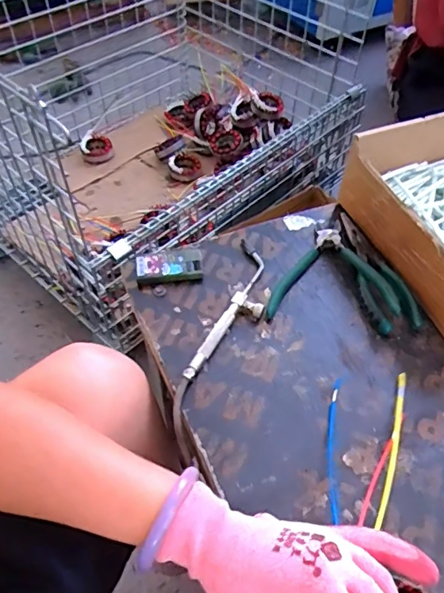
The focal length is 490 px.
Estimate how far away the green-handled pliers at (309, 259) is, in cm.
50.2
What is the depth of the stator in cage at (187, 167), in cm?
132.0
